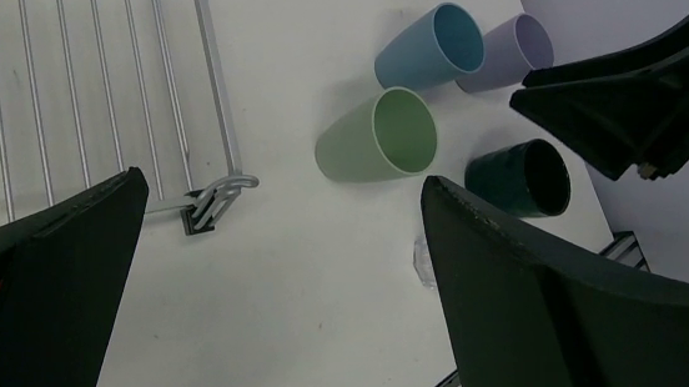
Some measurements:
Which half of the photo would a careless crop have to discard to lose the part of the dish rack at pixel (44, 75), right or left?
left
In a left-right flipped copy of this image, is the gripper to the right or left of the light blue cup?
right
